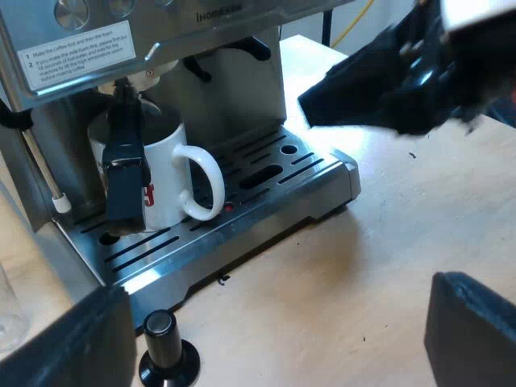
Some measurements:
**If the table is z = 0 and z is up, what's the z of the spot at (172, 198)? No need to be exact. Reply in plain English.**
It's 9 centimetres up.

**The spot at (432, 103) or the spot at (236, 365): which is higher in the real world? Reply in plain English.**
The spot at (432, 103) is higher.

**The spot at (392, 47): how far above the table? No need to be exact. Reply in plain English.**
Its height is 27 centimetres.

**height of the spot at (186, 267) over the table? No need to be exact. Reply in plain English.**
Its height is 5 centimetres.

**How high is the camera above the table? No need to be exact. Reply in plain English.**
The camera is at 38 centimetres.

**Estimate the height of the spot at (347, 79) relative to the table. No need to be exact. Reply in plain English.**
Its height is 25 centimetres.

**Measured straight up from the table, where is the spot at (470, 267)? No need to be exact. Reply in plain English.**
It's 0 centimetres up.

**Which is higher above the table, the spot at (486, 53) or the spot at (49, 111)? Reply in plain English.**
It's the spot at (486, 53).

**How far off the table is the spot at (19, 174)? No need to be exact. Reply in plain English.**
It's 11 centimetres up.

